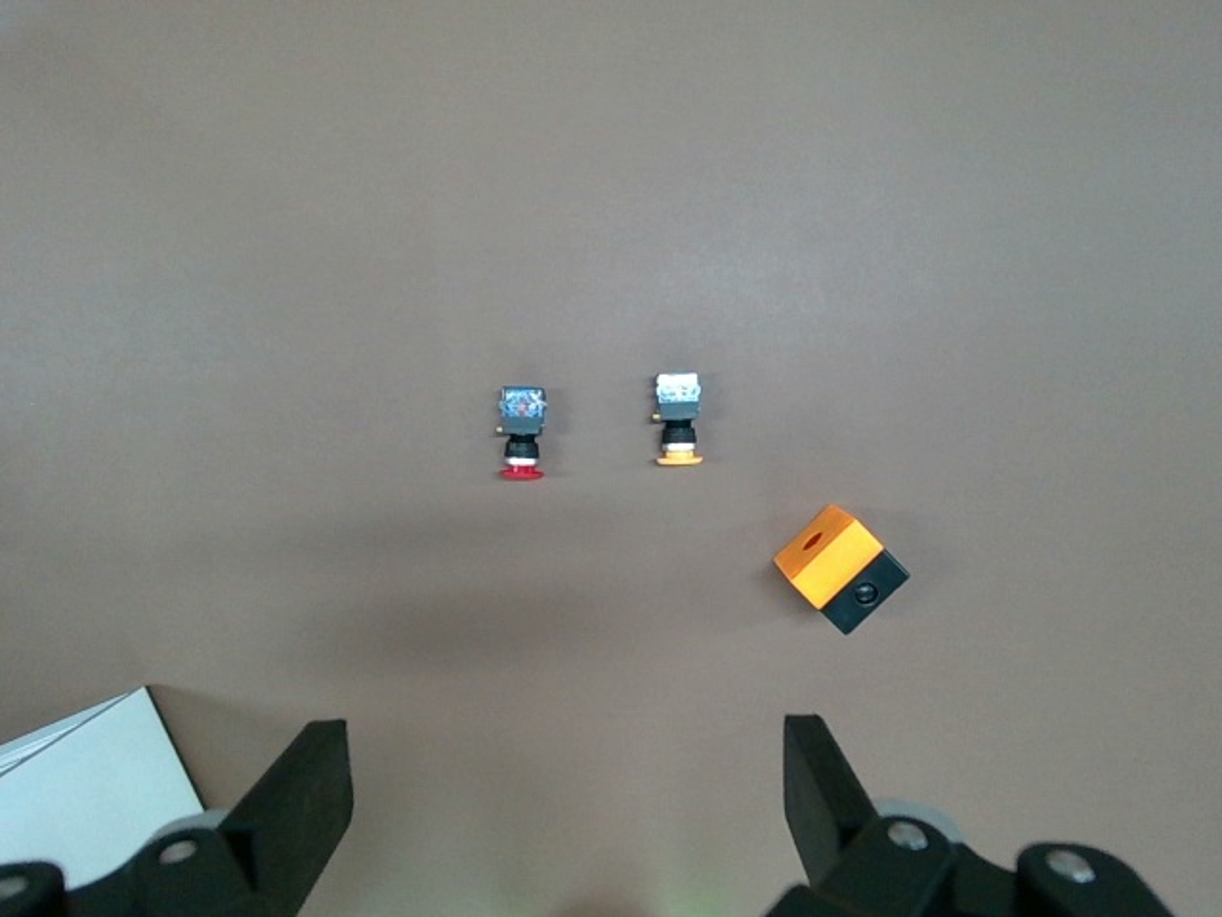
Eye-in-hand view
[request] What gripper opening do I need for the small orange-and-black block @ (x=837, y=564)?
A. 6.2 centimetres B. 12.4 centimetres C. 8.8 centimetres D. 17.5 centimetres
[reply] C
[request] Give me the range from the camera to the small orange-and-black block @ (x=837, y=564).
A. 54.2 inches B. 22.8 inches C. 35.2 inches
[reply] B
